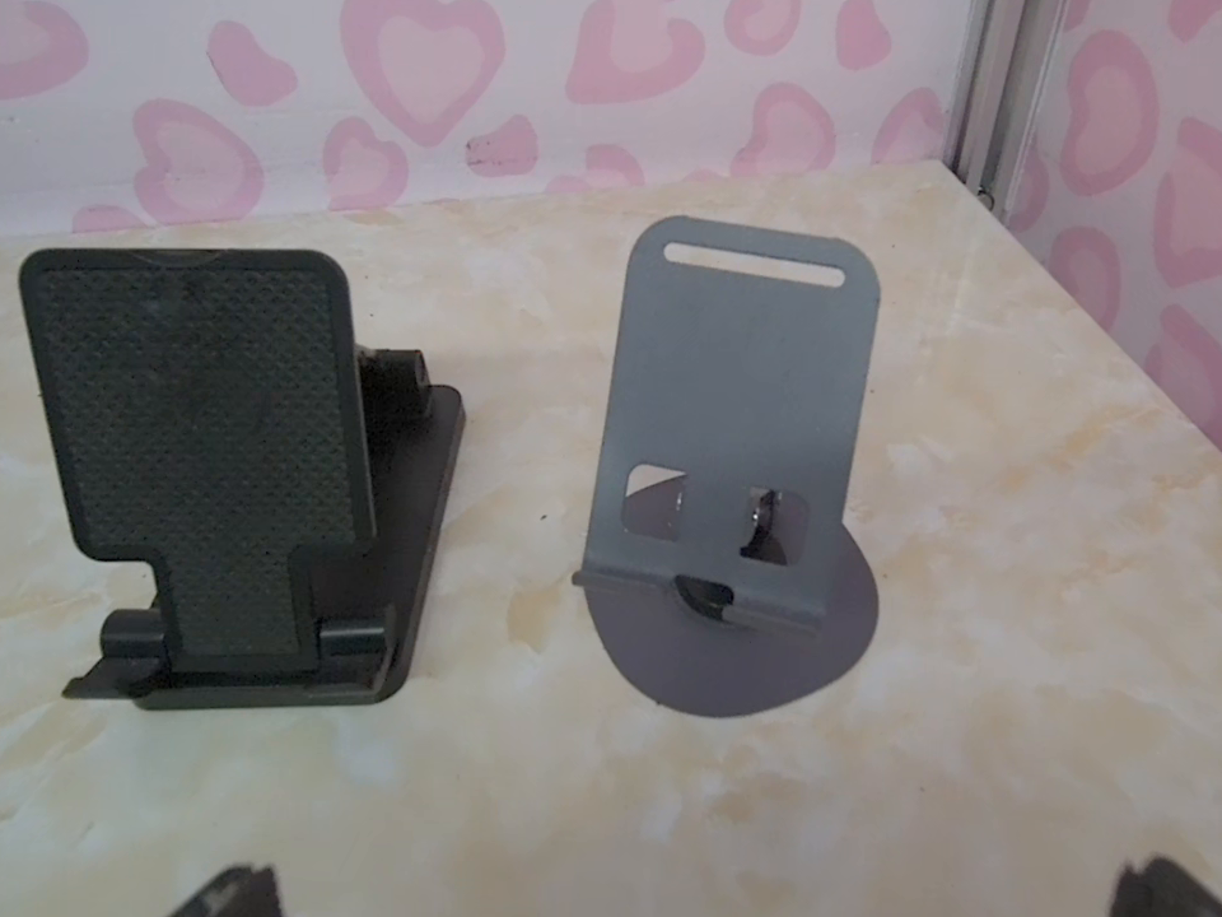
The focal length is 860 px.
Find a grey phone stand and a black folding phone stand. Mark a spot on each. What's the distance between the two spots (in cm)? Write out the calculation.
Grey phone stand: pixel (728, 578), depth: about 19.9 cm
Black folding phone stand: pixel (253, 446), depth: about 19.4 cm
Offset in the image plane: about 11.2 cm
Depth offset = 19.9 - 19.4 = 0.5 cm
Straight-line distance = sqrt(offset in the image plane^2 + depth offset^2) = sqrt(11.2^2 + 0.5^2) = 11.2 cm
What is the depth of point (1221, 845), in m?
0.200
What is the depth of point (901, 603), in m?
0.248
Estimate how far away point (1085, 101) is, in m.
0.426
